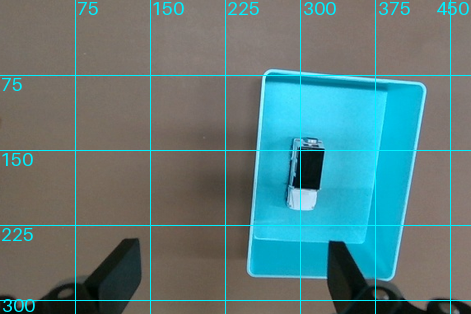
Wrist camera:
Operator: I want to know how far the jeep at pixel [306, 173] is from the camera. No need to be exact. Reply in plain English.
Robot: About 524 millimetres from the camera.
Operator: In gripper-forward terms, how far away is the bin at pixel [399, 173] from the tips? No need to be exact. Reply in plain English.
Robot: The bin at pixel [399, 173]: 339 millimetres.
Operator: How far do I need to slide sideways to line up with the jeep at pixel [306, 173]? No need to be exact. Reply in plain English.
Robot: It's 94 millimetres to the right.
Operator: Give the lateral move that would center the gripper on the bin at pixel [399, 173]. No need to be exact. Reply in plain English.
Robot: It comes to 241 millimetres to the right.
